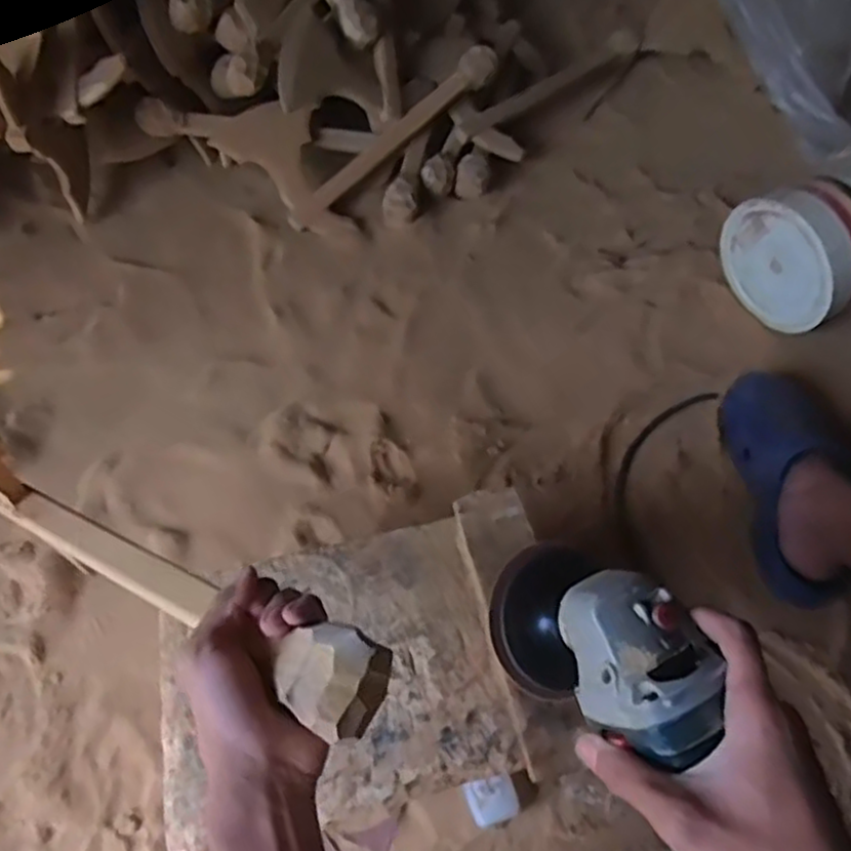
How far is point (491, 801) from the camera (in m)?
0.665
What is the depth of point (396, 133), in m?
1.045
